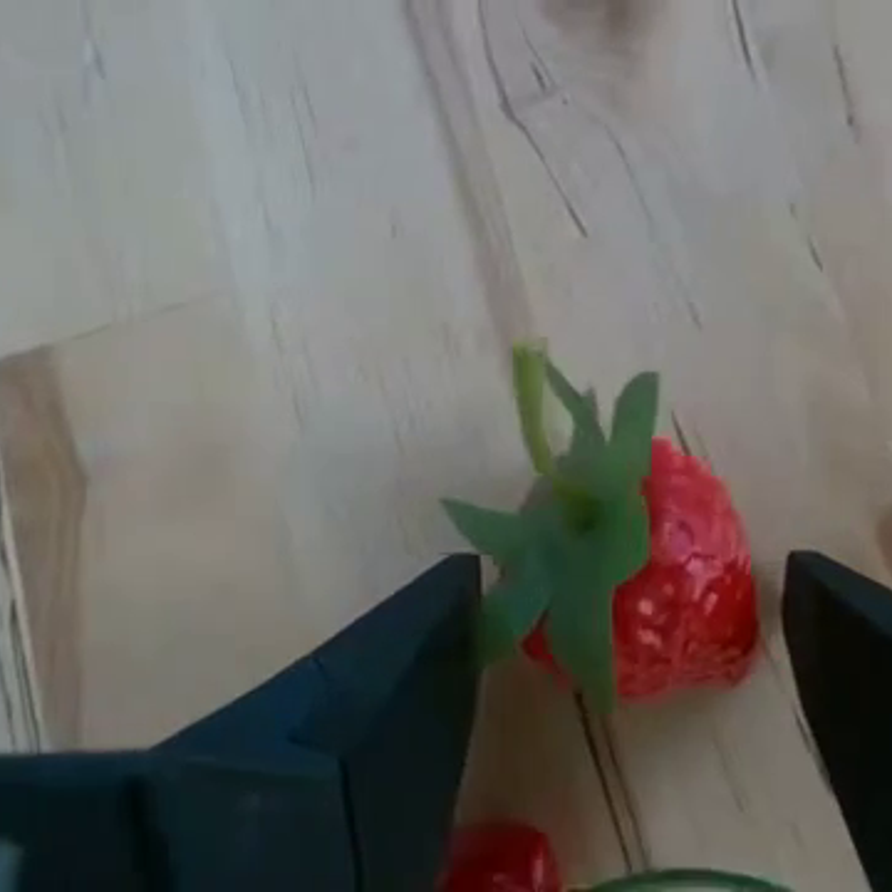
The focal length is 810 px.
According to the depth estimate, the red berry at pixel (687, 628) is 95mm from the camera.
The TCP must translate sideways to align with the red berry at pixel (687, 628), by 4mm right.
